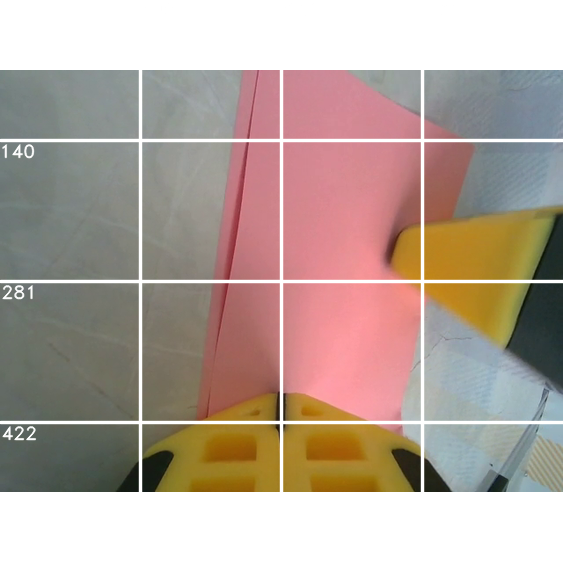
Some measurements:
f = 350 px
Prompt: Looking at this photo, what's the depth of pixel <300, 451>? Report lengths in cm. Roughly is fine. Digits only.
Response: 6

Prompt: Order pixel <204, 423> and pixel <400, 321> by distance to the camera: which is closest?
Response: pixel <204, 423>

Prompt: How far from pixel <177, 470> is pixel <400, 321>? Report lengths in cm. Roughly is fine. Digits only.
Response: 8

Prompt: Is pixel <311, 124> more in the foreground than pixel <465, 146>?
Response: yes

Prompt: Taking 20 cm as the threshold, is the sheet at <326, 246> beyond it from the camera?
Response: no

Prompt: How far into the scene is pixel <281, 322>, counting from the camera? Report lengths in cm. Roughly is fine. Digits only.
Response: 8

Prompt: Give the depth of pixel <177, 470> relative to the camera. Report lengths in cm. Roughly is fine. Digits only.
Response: 6

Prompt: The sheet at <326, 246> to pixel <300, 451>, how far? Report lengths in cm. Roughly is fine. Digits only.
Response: 5

